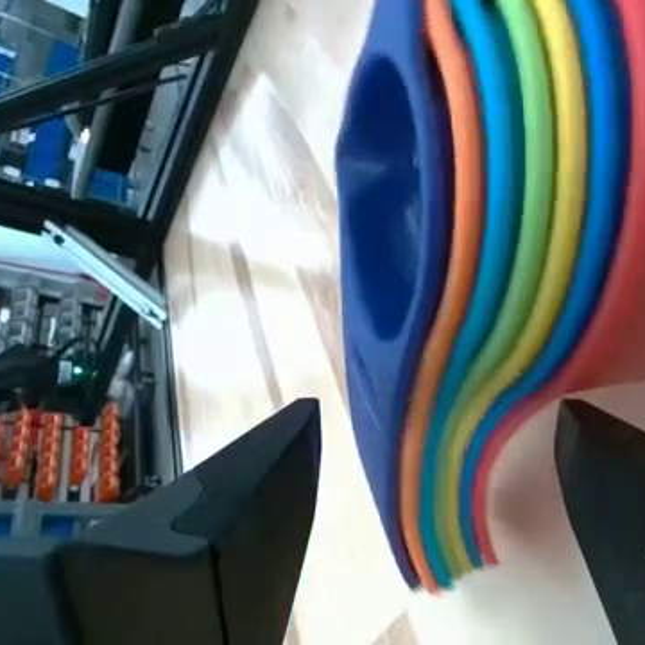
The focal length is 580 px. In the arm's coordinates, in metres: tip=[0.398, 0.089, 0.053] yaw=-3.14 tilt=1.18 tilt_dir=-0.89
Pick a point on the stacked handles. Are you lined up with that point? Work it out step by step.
Stacked handles: pixel (436, 520)
Going straight down, the gripper lands at: (442, 425)
Offset right in the image ≈ -0.007 m
Offset up in the image ≈ -0.016 m
Image right, in the arm's axes = (cos(yaw), sin(yaw)) = (cos(-3.14), sin(-3.14)) = (-1.000, -0.002)
Image up, in the arm's axes = (-sin(yaw), cos(yaw)) = (0.002, -1.000)
Move = offset right × image right + offset up × image up = -0.007 × (-1.000, -0.002) + (-0.016) × (0.002, -1.000) = (0.007, 0.016) m
New position = tip + move = (0.398, 0.089) + (0.007, 0.016) = (0.405, 0.105) m
Length of the move = √(0.007² + 0.016²) = 0.017 m
Lined up (within 0.02 m)? 0.017 < 0.02, so yes
